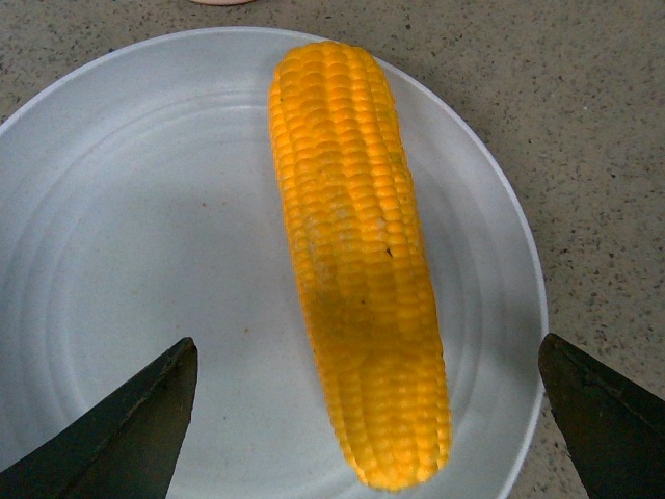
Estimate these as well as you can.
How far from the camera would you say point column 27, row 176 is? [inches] Roughly 6.2 inches.
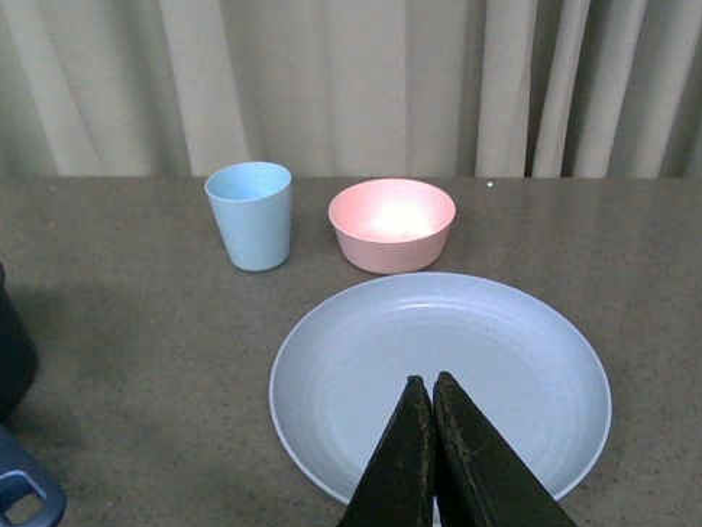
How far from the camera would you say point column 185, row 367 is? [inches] Roughly 17.7 inches.
